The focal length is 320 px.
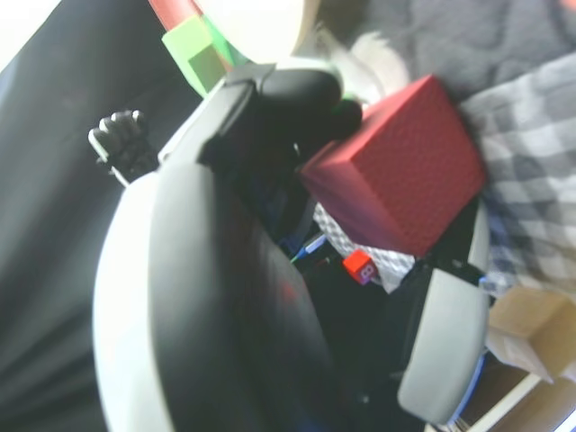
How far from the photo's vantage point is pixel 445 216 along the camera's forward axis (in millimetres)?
110

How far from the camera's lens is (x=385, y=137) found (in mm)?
99

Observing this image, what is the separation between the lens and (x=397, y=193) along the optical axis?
10.2 cm

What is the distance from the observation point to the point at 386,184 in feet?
0.331

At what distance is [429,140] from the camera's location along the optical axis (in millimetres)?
103

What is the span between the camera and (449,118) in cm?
10.1

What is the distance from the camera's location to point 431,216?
10.8 cm

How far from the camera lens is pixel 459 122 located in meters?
0.104

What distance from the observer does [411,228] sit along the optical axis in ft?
0.347
